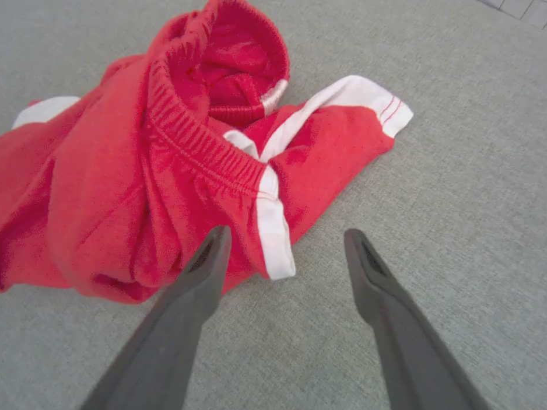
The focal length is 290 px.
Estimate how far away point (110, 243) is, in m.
0.108
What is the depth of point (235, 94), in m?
0.165
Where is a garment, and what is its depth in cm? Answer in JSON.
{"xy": [88, 200], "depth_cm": 10.5}
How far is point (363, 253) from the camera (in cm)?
9.2
